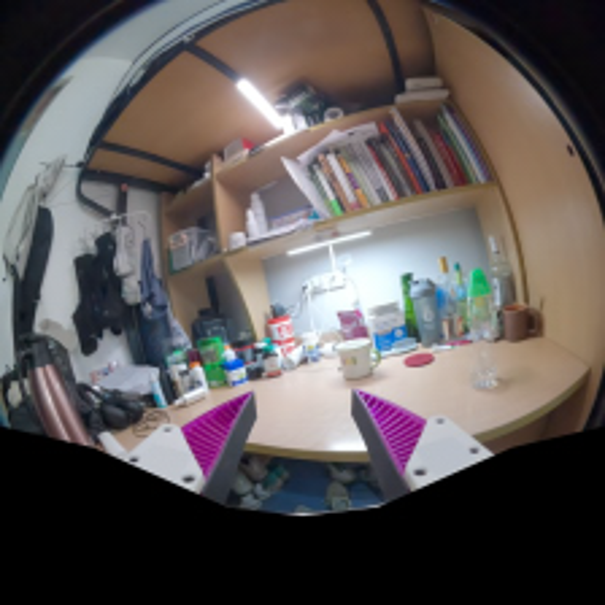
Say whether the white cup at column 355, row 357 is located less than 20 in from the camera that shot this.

Nope

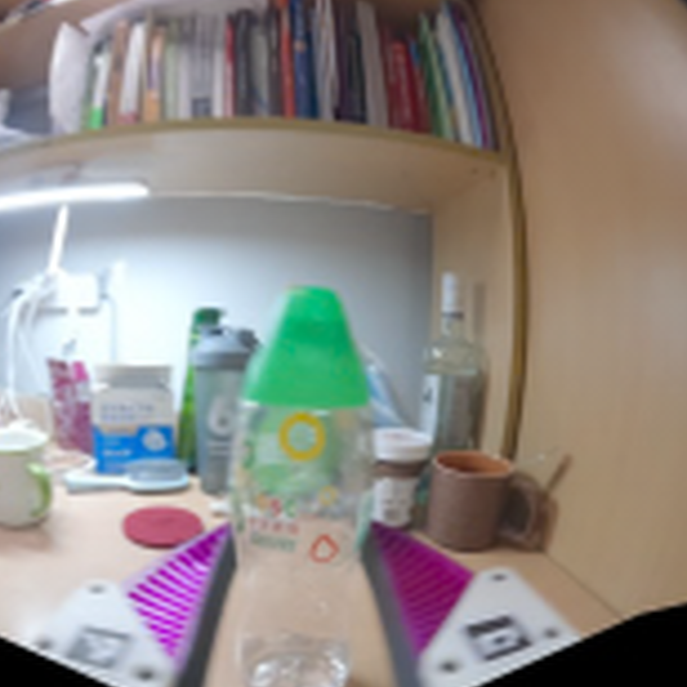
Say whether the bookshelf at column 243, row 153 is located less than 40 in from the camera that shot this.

Yep

